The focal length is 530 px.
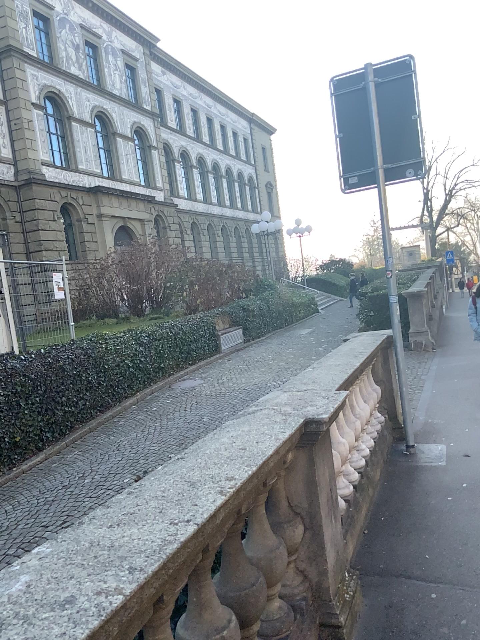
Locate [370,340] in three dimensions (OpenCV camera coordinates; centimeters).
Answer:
(105, 22, 423)

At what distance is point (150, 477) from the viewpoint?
153cm

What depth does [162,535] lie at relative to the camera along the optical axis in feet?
3.83

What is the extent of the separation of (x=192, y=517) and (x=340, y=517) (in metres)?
1.95

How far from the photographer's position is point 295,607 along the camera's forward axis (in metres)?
2.19

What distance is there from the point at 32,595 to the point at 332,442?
193cm

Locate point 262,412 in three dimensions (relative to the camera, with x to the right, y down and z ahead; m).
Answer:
(0.10, 0.42, 2.22)

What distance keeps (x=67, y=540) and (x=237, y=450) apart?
2.32 ft

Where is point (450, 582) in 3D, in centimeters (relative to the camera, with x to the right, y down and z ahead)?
(109, 139, 273)

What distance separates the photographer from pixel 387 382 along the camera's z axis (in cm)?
489

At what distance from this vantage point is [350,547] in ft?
9.74

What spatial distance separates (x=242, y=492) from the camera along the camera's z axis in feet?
5.49

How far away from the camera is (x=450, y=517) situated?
11.3ft

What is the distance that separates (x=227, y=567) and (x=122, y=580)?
854 mm

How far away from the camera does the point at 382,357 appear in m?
4.78

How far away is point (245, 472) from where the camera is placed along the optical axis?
61.5 inches
